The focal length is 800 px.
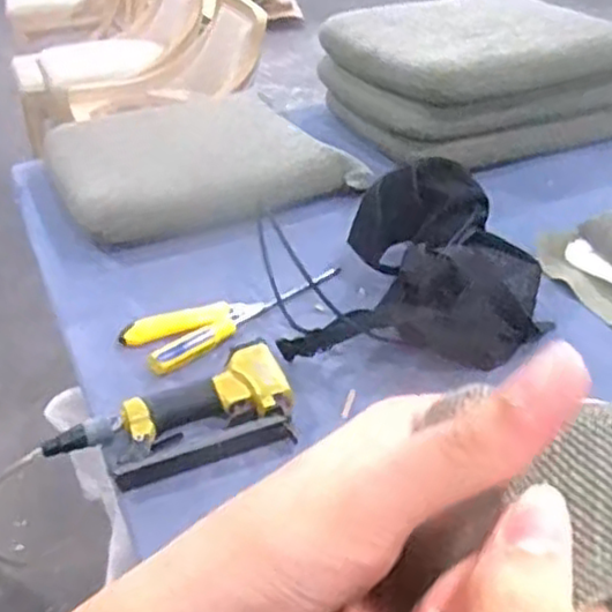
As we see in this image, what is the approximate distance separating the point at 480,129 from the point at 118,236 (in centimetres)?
61.4

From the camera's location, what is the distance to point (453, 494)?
0.676 ft

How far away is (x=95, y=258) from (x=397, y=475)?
1060 mm

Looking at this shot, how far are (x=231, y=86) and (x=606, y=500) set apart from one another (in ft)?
7.847

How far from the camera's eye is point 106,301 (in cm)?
112.7

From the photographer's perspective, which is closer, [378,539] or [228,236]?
[378,539]

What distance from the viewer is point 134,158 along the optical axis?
53.24 inches

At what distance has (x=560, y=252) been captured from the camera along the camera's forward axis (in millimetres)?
1117

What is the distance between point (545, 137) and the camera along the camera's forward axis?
4.632 feet

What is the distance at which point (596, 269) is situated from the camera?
41.41 inches

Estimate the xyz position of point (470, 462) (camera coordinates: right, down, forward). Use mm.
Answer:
(42, 40, 202)

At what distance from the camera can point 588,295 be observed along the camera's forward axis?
40.49 inches

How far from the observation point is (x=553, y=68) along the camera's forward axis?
4.338 feet

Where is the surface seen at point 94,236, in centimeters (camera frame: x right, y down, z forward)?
(-32.0, -10.5, 121.1)

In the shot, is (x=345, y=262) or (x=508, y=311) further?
(x=345, y=262)

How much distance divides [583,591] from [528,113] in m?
1.268

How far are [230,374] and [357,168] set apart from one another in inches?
21.97

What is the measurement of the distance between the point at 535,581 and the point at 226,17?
8.704ft

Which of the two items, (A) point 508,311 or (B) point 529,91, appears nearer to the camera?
(A) point 508,311

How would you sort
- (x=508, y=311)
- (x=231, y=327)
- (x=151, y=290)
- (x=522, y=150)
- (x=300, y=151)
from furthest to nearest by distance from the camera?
(x=522, y=150) > (x=300, y=151) > (x=151, y=290) > (x=231, y=327) > (x=508, y=311)

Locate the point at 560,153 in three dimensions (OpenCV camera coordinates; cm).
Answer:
(43.3, -26.0, 138.3)

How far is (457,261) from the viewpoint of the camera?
89.3cm

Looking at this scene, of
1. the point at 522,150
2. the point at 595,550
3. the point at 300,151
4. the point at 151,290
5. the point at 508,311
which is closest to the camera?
the point at 595,550
